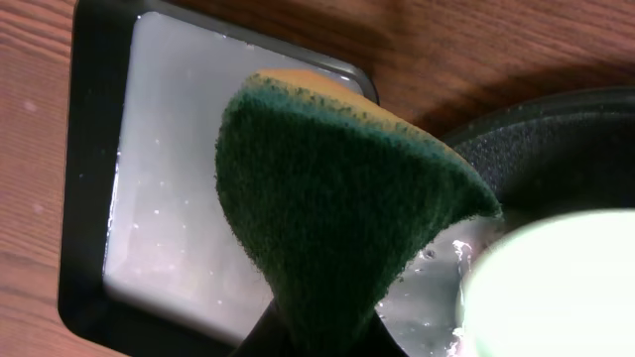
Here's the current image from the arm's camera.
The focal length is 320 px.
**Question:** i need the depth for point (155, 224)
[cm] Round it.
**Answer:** approx. 27 cm

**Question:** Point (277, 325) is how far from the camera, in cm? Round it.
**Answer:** approx. 6 cm

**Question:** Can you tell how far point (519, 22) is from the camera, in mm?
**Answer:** approx. 191 mm

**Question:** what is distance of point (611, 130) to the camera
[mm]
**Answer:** approx. 192 mm

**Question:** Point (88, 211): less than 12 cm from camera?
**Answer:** no

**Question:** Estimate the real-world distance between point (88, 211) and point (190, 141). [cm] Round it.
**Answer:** approx. 10 cm

